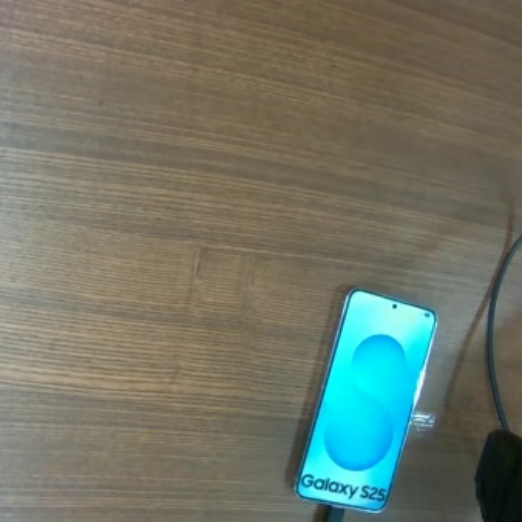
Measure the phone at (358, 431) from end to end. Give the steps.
Physical size ≈ 14.5 cm
Opposite edges: (338, 506), (395, 300)
Size in pixels = √((395 − 338)² + (506 − 300)²) = 214 px
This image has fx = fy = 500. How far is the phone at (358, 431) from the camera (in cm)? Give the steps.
Depth = focal length × physical size ÷ size in pixels = 500 × 14.5 ÷ 214 = 33.9 cm
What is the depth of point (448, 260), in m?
0.361
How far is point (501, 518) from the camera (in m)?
0.088
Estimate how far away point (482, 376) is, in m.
0.372
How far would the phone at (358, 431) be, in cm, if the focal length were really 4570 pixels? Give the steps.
Depth = focal length × physical size ÷ size in pixels = 4570 × 14.5 ÷ 214 = 309.6 cm
